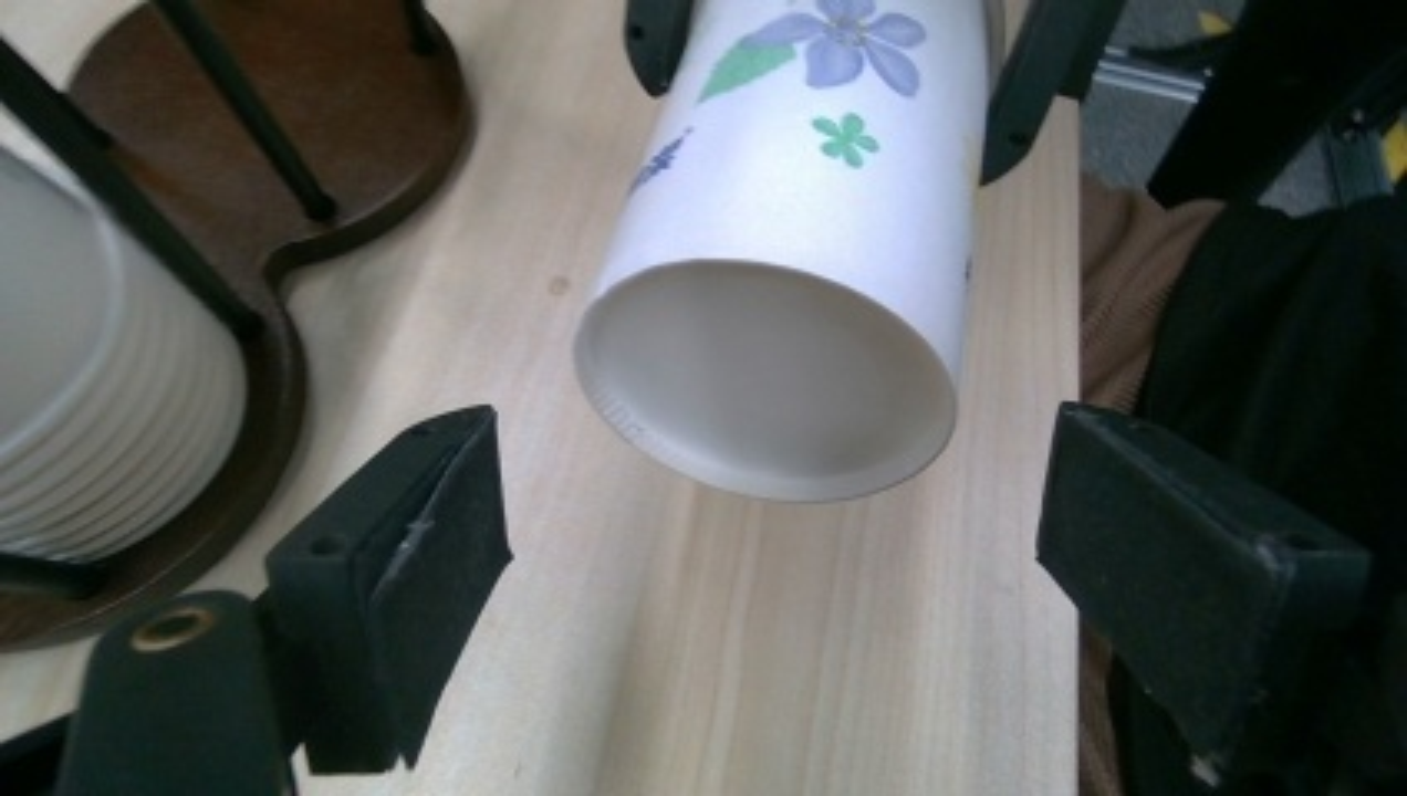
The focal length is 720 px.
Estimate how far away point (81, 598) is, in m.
0.15
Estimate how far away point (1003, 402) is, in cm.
20.0
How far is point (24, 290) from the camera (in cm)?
11.2
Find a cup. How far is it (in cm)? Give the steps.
Position in the image: (768, 333)
Opposite edges: (620, 225), (967, 259)
Apparent span = sqrt((967 - 620)**2 + (259 - 225)**2) = 349 px
Real span ~ 4.6 cm
Depth = focal length * real span / apparent span = 720 * 4.6 / 349 = 9.5 cm
